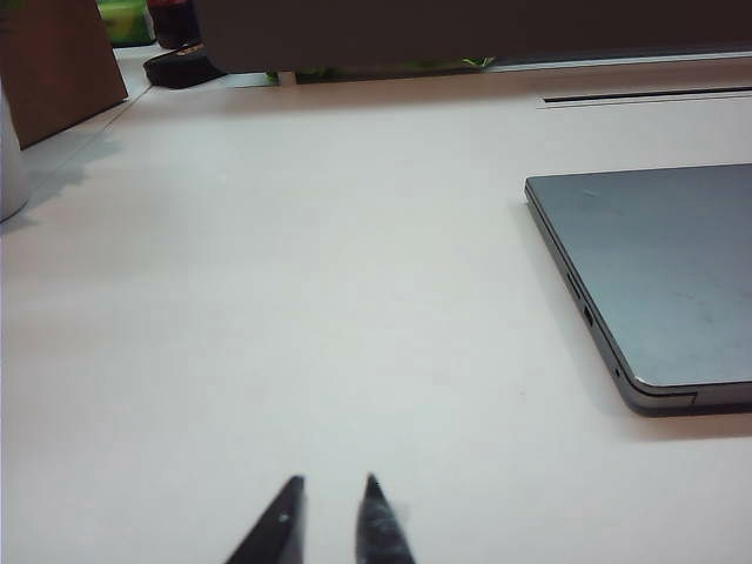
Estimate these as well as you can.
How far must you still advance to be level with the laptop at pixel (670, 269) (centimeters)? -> Roughly 21.8 centimeters
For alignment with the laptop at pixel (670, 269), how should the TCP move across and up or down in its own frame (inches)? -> 6.9 inches to the right, 2.6 inches down
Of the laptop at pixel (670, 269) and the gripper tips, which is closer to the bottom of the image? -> The gripper tips
